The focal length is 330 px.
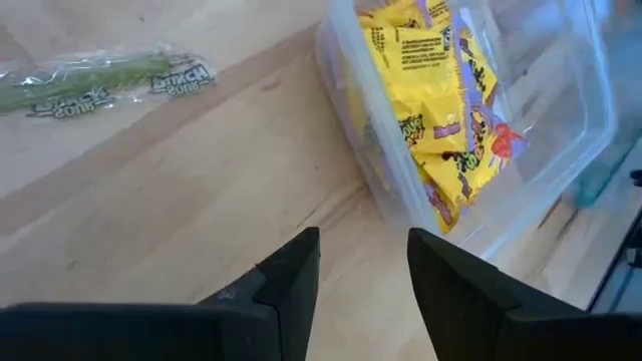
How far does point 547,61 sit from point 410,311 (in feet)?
0.99

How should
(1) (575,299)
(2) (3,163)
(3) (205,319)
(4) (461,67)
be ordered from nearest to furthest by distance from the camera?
1. (3) (205,319)
2. (2) (3,163)
3. (4) (461,67)
4. (1) (575,299)

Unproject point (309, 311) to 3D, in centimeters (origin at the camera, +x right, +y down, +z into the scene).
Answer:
(-0.4, 3.5, 8.9)

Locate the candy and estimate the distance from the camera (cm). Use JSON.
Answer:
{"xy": [440, 110], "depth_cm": 18.5}

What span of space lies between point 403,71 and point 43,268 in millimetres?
201

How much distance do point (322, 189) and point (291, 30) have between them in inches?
4.10

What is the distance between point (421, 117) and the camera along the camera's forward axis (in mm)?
181

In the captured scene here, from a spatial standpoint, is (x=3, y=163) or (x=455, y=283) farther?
(x=3, y=163)

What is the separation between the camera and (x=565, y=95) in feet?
1.18

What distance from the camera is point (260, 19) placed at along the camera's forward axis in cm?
19.7

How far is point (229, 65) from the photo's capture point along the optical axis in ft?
0.62

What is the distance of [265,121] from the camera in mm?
199

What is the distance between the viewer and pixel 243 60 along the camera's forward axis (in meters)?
0.19

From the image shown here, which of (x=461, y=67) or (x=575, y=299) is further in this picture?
(x=575, y=299)

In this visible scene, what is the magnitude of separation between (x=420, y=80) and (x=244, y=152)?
0.11m

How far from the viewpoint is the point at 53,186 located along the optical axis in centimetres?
14.9

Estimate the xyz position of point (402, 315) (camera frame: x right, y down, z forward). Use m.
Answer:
(0.061, 0.102, 0.250)

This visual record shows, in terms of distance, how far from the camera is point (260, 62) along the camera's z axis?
0.647 ft
